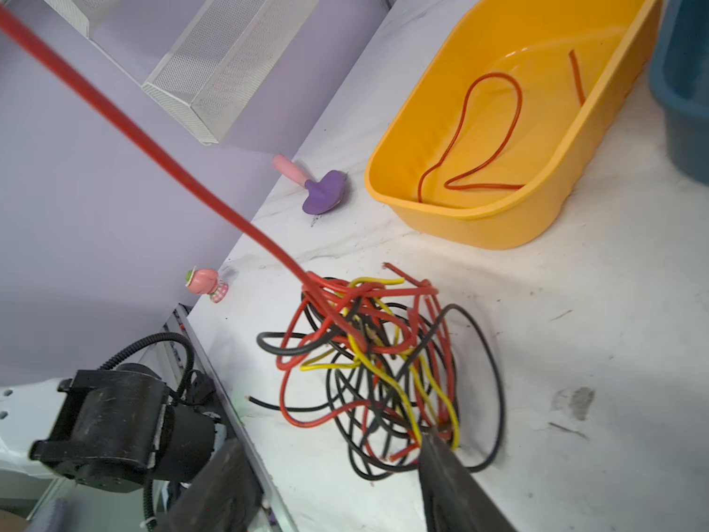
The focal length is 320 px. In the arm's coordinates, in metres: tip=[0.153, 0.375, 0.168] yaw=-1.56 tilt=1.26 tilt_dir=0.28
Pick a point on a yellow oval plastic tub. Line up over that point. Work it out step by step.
Yellow oval plastic tub: at (517, 38)
Where the gripper would land: (488, 501)
Error right in the image ≈ 0.155 m
Error up in the image ≈ 0.355 m
Image right, in the arm's axes = (cos(yaw), sin(yaw)) = (cos(-1.56), sin(-1.56)) = (0.011, -1.000)
Image up, in the arm's axes = (-sin(yaw), cos(yaw)) = (1.000, 0.011)
Move = error right × image right + error up × image up = 0.155 × (0.011, -1.000) + 0.355 × (1.000, 0.011) = (0.357, -0.151) m
New position = tip + move = (0.153, 0.375) + (0.357, -0.151) = (0.510, 0.224) m
Distance to move = √(0.357² + (-0.151)²) = 0.388 m
Lined up to begin with (within 0.02 m)? 0.388 ≥ 0.02, so no
